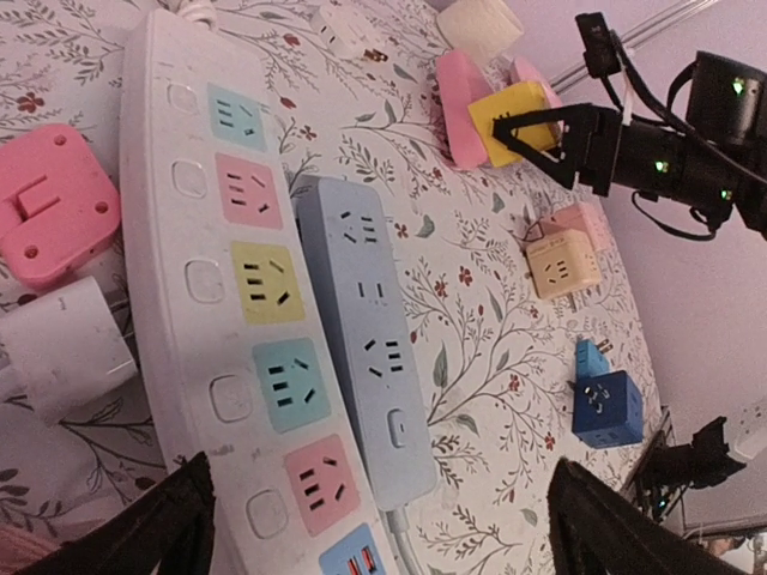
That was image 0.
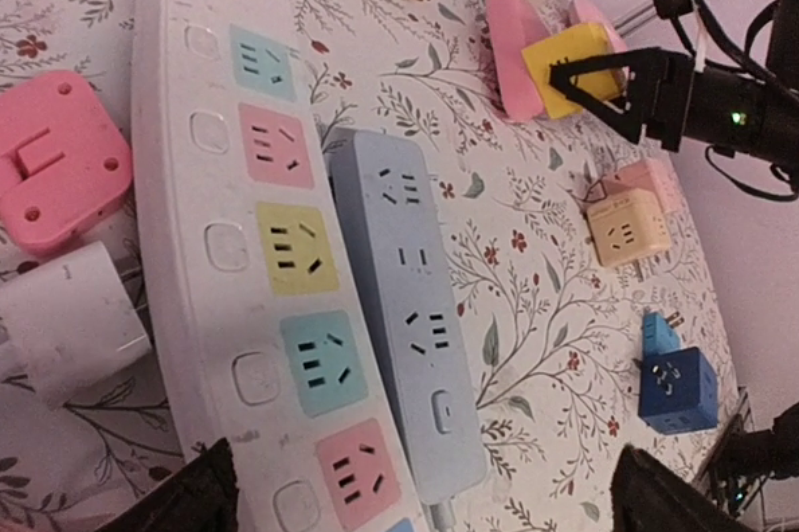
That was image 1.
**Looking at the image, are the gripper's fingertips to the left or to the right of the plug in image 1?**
Right.

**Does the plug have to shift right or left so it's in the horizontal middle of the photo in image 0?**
Right.

